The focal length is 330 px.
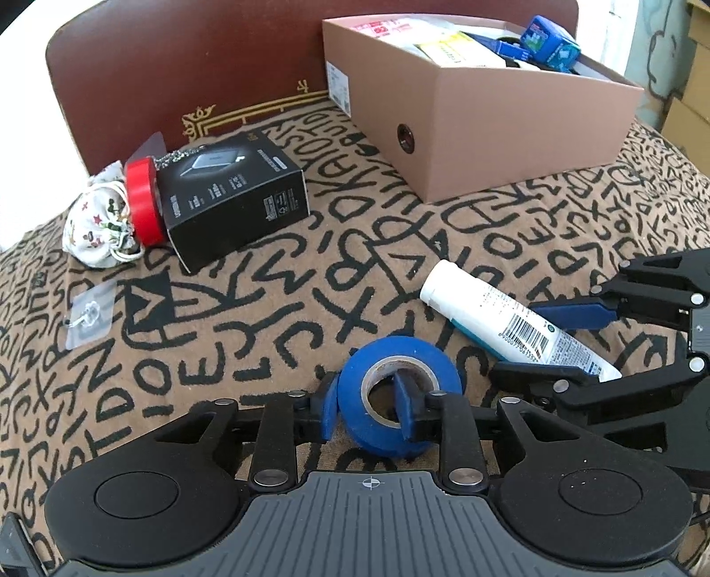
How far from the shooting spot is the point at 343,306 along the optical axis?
194mm

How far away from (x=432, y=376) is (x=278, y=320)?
0.095 metres

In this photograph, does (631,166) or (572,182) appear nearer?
(572,182)

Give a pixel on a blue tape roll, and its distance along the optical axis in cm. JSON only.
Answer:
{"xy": [402, 347], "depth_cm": 15.1}

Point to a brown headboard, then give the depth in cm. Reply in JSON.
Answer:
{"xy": [221, 66], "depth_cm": 30.2}

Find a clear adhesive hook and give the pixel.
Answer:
[89,314]

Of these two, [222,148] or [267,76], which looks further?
[267,76]

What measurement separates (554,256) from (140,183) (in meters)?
0.308

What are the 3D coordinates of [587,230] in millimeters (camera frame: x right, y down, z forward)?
(191, -61, 238)

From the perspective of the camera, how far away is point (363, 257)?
21.6 cm

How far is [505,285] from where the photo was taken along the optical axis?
203 mm

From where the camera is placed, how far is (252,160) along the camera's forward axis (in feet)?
0.725

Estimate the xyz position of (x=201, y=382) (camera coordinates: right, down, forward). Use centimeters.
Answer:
(-9.3, 4.6, 16.6)

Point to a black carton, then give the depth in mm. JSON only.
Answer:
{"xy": [231, 199], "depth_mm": 195}

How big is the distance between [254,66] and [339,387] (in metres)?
0.398

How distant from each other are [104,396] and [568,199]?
0.406m

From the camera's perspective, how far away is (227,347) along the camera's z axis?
0.179 metres

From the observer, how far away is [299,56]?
13.07 inches

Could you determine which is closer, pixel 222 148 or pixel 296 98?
pixel 222 148

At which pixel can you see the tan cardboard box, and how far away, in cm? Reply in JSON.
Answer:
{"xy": [510, 128], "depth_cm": 21.7}

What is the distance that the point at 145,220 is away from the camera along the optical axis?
0.643 ft

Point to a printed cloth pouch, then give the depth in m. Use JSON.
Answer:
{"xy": [95, 226], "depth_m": 0.182}

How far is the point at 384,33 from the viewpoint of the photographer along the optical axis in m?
0.266
